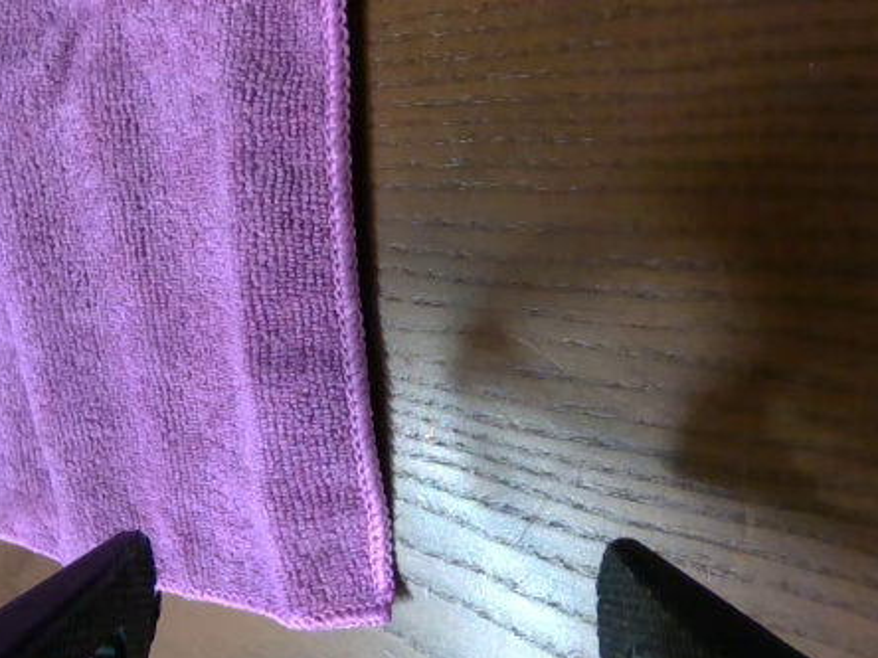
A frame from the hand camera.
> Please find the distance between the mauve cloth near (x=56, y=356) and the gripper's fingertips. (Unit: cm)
Approx. 13.1 centimetres
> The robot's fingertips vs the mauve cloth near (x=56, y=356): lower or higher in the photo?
Lower
